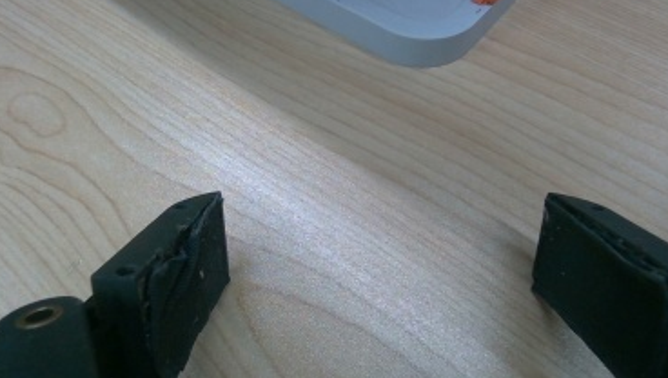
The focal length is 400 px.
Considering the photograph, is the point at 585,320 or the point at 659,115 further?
the point at 659,115

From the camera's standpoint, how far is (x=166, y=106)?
0.13m

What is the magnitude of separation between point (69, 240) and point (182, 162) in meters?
0.04

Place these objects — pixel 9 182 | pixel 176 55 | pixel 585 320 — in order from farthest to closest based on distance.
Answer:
pixel 176 55
pixel 9 182
pixel 585 320

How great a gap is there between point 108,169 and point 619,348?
13.2cm

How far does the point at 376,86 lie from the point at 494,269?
69 mm

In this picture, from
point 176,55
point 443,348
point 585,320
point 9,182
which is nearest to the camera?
point 585,320

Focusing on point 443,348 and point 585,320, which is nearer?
point 585,320

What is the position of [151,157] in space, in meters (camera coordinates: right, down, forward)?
(-0.055, -0.010, 0.121)

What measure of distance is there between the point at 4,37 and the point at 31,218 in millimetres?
84

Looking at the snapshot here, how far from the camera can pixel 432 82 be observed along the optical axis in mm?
132

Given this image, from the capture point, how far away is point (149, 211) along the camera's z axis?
0.11 m

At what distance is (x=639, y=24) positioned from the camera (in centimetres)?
14.2

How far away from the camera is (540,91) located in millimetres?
128

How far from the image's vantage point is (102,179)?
0.12 meters

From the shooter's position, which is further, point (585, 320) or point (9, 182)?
point (9, 182)

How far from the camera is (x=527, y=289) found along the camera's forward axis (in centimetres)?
9.8

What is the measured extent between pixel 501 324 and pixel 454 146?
0.05m

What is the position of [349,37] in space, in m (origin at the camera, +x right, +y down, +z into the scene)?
(0.006, -0.055, 0.142)

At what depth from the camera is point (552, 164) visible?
0.376 ft

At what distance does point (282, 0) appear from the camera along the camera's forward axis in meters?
0.15

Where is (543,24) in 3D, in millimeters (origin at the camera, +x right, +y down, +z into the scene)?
(78, -61, 144)

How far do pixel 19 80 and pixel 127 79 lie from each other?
0.04 meters
